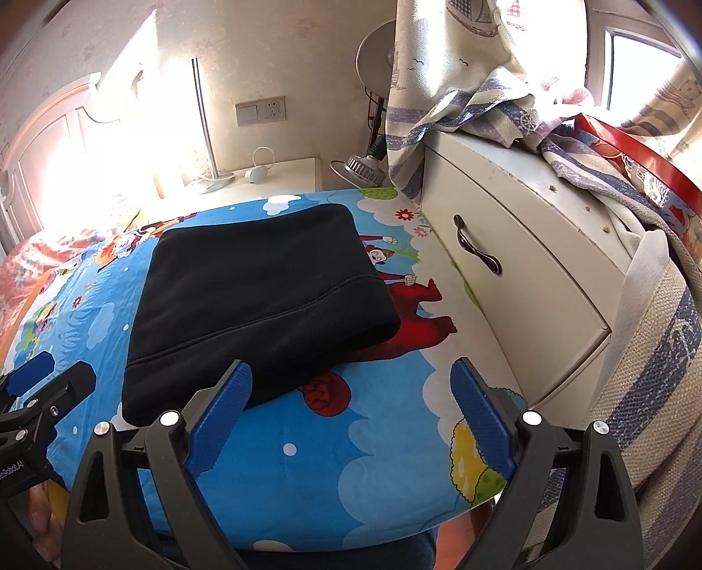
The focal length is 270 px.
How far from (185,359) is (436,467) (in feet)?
0.84

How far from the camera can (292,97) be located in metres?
0.71

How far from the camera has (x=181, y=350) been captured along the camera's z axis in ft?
0.74

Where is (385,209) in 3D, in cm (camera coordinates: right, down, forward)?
(6.4, -16.4, 51.8)

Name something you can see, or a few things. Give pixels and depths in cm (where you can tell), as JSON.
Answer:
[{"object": "white drawer cabinet", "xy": [504, 272], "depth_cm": 28.4}, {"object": "red box", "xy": [635, 166]}]

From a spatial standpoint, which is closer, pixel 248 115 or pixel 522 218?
pixel 522 218

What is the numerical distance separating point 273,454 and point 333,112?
3.097 ft

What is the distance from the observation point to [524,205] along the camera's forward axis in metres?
0.23

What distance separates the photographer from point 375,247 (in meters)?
0.43

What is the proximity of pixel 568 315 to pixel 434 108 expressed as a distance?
36.0cm

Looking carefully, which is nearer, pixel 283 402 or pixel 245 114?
pixel 283 402

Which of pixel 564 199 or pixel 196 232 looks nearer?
pixel 564 199

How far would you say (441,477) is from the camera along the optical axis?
7.71 inches

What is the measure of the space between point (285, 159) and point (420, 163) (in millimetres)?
599

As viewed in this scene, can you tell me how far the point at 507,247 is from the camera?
0.27 metres

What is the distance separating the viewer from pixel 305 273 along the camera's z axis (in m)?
0.29

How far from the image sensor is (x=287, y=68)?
2.083 ft

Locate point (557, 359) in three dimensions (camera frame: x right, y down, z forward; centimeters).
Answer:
(19.7, 6.5, 20.0)
